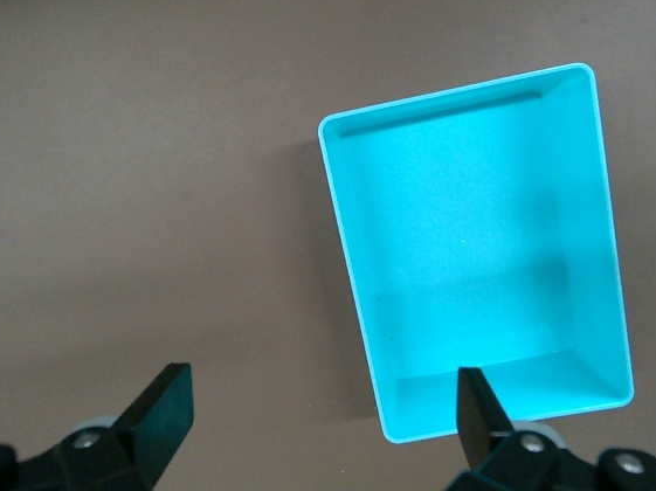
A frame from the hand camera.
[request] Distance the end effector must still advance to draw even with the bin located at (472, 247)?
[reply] Around 0.343m to go.
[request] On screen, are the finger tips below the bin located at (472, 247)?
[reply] Yes.
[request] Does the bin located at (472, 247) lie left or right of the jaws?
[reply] Right, as far as I can tell.
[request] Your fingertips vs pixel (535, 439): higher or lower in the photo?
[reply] The fingertips are higher in the photo.
